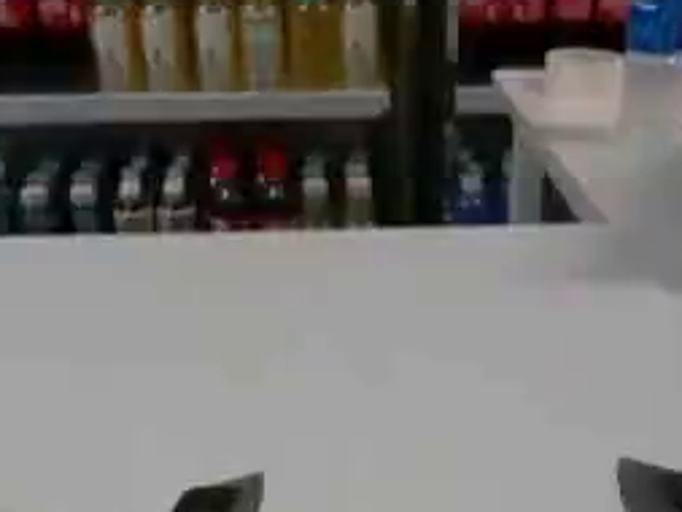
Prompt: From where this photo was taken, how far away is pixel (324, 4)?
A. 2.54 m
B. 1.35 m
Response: B.

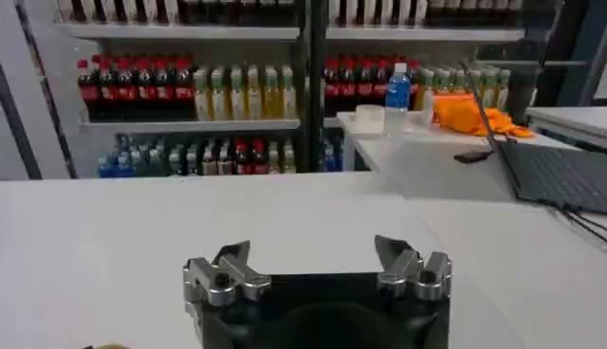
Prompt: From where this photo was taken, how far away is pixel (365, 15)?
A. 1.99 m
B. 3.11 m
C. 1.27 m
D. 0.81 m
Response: C.

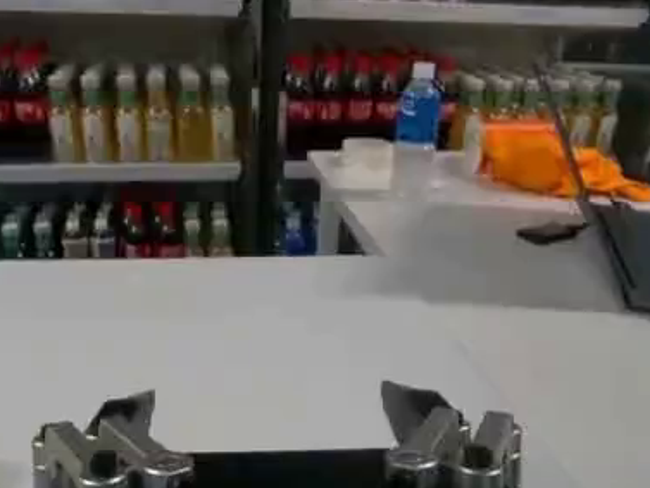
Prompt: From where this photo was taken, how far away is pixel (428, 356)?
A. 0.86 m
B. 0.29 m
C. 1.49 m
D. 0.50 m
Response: D.

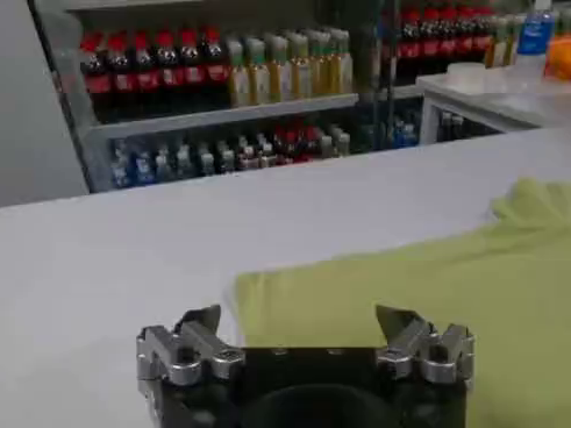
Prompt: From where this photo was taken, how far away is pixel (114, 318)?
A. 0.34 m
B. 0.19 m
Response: A.

